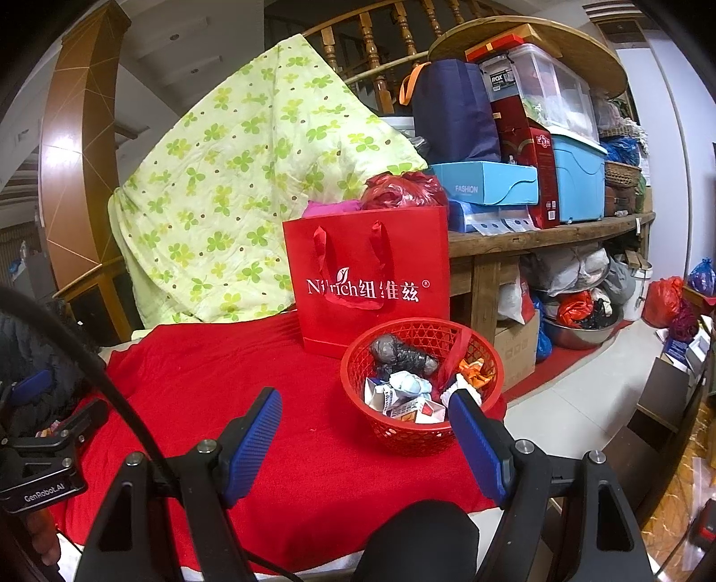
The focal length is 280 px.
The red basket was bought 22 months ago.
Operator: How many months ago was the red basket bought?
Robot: The red basket was bought 22 months ago.
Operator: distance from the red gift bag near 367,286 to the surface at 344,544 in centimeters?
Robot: 46.3 cm.
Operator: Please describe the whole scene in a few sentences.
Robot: This is a cluttered indoor room seen from behind black gripper jaws with blue pads. A red cloth in front holds a paper shopping bag and a basket of small items, with a leaf-patterned cloth draped behind them. To the right, a wooden table is stacked with boxes, bags and storage bins, with more bags on and near the floor.
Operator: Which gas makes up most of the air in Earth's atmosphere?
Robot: Nitrogen makes up most of the air in Earth's atmosphere.
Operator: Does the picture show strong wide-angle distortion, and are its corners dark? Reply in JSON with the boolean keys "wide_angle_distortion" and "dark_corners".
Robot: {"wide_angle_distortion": true, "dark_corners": true}
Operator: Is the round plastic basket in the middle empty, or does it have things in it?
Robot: It has things in it
